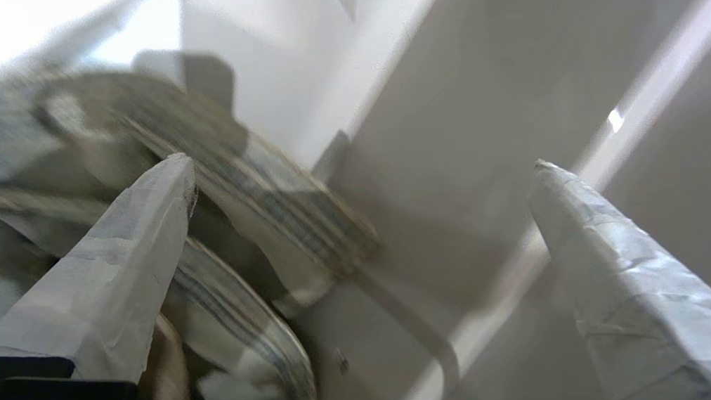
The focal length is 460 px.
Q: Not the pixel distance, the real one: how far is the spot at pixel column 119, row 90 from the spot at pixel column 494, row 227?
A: About 16.4 cm.
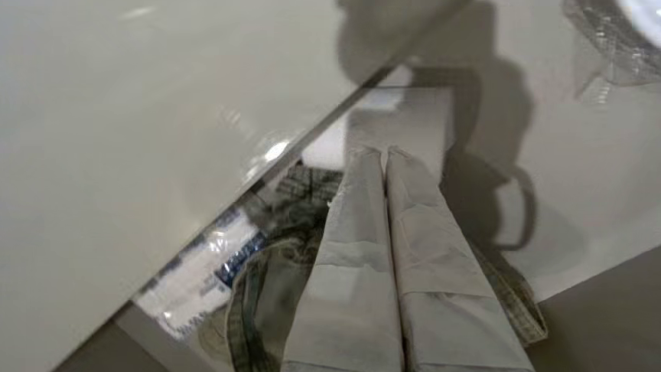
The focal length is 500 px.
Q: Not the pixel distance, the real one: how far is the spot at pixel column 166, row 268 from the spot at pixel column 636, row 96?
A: About 33.7 cm.
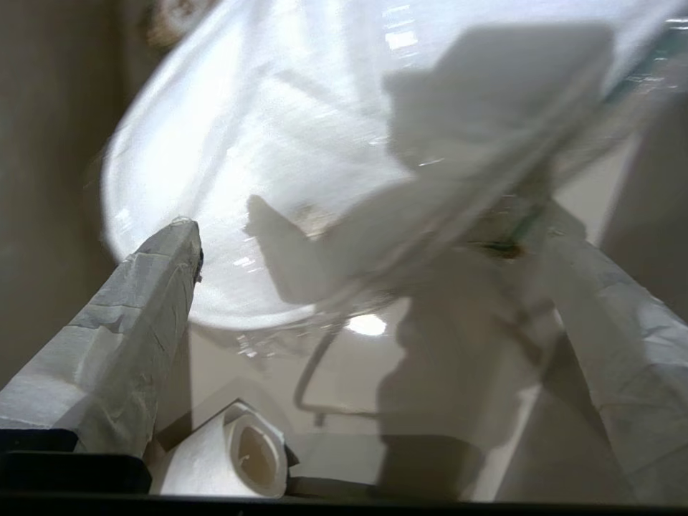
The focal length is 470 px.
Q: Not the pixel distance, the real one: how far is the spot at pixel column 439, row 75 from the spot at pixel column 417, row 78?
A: About 0.7 cm.
